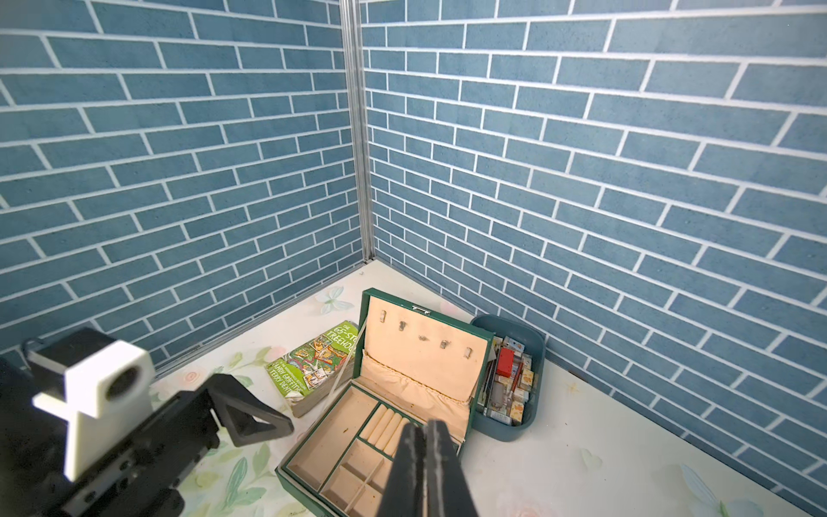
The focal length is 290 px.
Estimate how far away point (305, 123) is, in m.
0.72
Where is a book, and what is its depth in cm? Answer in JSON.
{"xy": [303, 372], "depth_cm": 58.8}
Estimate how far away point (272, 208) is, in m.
0.73
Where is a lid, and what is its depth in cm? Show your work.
Position in the image: (420, 352)
Endpoints: (358, 342), (477, 387)
Size in pixels = √((477 - 358)² + (387 - 342)²) = 127 px
Actual size ≈ 22.9 cm
Distance = focal length · actual size / size in pixels = 290 · 22.9 / 127 = 52.3 cm
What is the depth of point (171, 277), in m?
0.62
